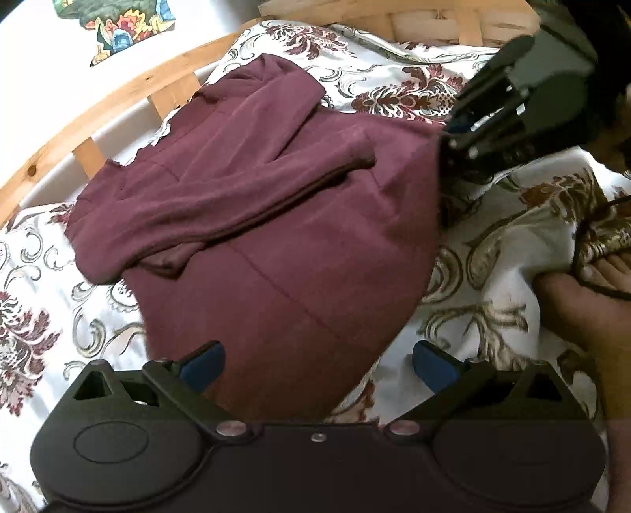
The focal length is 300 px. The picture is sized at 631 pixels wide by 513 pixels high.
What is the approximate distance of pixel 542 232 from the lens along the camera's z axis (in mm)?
132

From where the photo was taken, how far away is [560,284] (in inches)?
4.47

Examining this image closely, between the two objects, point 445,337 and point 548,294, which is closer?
point 548,294

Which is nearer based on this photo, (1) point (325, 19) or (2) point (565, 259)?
(2) point (565, 259)

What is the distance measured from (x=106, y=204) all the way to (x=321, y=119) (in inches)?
11.74

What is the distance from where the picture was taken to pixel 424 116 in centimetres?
31.0

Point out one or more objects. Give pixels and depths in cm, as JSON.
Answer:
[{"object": "white floral bedspread", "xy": [492, 276], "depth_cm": 13.1}]

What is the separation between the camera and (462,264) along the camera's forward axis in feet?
0.567

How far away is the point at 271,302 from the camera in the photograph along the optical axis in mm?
182

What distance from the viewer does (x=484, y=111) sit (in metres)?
0.166

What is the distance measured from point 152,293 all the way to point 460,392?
236mm

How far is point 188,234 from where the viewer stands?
246mm

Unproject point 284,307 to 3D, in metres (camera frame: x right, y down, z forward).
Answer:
(-0.021, 0.021, 0.176)

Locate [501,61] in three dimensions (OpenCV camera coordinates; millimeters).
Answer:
(132, -153, 141)

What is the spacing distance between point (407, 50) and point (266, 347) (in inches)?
21.57

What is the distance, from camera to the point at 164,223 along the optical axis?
254 millimetres

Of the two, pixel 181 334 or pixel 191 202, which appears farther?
pixel 191 202

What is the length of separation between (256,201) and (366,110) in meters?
0.216
